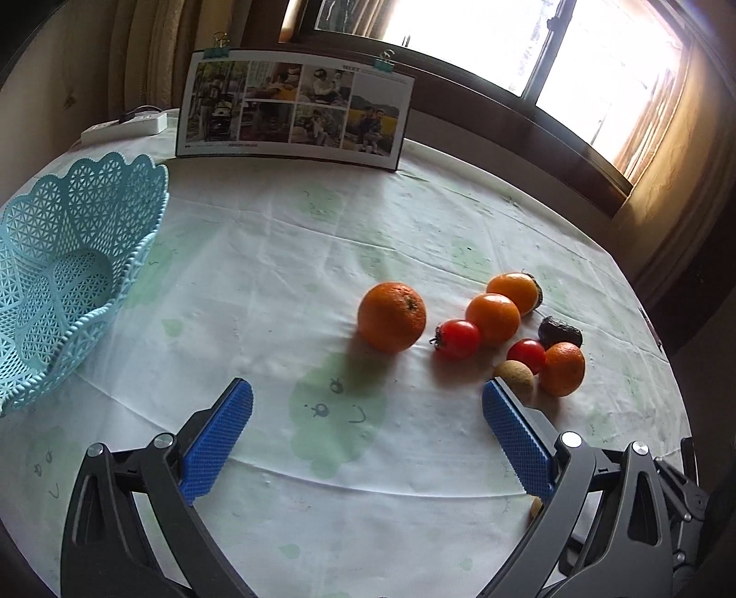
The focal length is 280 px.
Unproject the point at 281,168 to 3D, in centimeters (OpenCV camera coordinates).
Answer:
(-9.5, -15.1, 28.6)

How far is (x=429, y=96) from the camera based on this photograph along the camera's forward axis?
569 millimetres

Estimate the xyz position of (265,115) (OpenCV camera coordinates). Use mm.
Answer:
(-119, -222, 269)

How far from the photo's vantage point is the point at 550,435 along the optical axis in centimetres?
6.8

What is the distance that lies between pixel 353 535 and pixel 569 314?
0.971 feet

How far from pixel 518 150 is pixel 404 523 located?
2.777 ft

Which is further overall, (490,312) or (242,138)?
(242,138)

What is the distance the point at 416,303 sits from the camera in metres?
0.152

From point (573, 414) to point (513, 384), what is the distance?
87mm

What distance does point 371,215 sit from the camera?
25.8 centimetres

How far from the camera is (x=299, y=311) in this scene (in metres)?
0.164

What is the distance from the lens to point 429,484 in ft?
0.378

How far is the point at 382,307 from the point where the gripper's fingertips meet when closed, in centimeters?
3.7

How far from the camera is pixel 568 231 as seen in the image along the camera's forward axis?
45.5 cm

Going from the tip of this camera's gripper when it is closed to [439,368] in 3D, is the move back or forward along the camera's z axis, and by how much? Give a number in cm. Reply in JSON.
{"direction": "forward", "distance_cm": 3.3}

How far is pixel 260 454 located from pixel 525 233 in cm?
41.0

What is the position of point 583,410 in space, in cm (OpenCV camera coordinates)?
(17.8, 8.9, 16.8)

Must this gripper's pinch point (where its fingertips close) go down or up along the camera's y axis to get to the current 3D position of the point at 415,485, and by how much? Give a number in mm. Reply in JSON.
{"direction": "down", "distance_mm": 54}

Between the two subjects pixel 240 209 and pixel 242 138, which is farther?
pixel 242 138

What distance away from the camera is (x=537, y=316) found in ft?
0.757

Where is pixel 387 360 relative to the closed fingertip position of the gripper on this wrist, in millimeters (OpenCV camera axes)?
(12, -1, 27)

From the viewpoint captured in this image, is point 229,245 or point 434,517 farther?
point 229,245

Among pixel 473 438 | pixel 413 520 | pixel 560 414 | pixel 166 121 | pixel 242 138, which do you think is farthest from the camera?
pixel 166 121

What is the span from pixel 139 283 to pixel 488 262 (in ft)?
0.981

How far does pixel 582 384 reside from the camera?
0.187m

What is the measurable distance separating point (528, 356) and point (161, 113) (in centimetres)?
59.5

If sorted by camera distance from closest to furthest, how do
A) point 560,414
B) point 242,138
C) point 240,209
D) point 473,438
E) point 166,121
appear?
1. point 473,438
2. point 560,414
3. point 240,209
4. point 242,138
5. point 166,121
